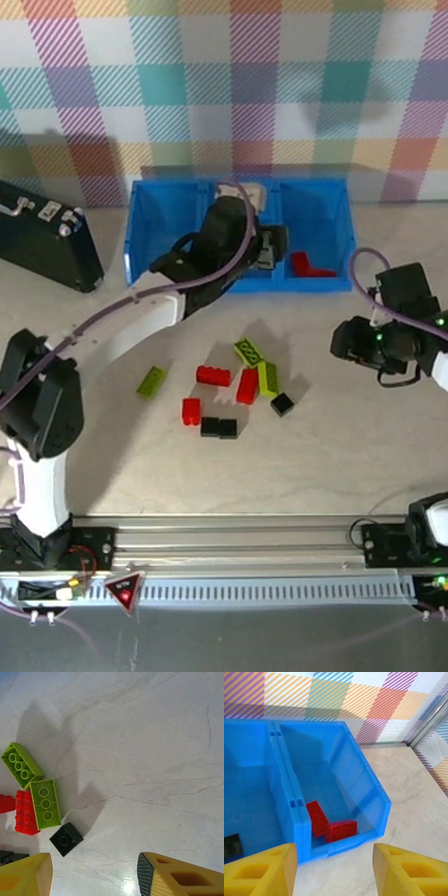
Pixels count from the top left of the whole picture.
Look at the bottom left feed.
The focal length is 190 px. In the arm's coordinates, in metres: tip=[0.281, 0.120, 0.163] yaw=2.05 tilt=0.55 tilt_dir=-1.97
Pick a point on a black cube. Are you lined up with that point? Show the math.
Black cube: at (66, 839)
Where the gripper would land: (140, 813)
Error right in the picture ≈ -0.093 m
Error up in the picture ≈ -0.036 m
Picture right, in the arm's axes = (cos(yaw), sin(yaw)) = (cos(2.05), sin(2.05)) = (-0.461, 0.887)
Picture up, in the arm's axes = (-sin(yaw), cos(yaw)) = (-0.887, -0.461)
Move = error right × picture right + error up × picture up = -0.093 × (-0.461, 0.887) + (-0.036) × (-0.887, -0.461) = (0.075, -0.066) m
Target = tip + move = (0.281, 0.120) + (0.075, -0.066) = (0.356, 0.054) m
Length of the move = √(0.075² + (-0.066)²) = 0.100 m
Lined up (within 0.02 m)? 0.100 ≥ 0.02, so no
